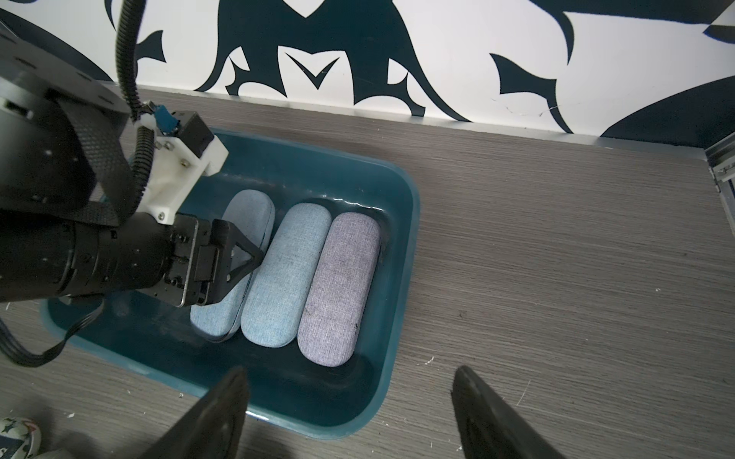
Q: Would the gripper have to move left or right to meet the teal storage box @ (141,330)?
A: left
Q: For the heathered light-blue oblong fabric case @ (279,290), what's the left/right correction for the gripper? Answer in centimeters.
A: left: 7.8 centimeters
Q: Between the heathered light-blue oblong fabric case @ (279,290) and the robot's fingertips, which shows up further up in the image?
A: the heathered light-blue oblong fabric case @ (279,290)
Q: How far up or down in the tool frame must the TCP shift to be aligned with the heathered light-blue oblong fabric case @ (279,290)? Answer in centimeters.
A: down: 8.0 centimeters
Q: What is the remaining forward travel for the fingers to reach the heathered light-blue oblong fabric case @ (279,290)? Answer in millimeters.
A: approx. 147 millimeters
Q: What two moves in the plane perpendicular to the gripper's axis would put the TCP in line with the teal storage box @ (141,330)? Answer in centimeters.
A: left: 24.1 centimeters and down: 13.5 centimeters
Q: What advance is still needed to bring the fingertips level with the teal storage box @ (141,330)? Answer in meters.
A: approx. 0.148 meters
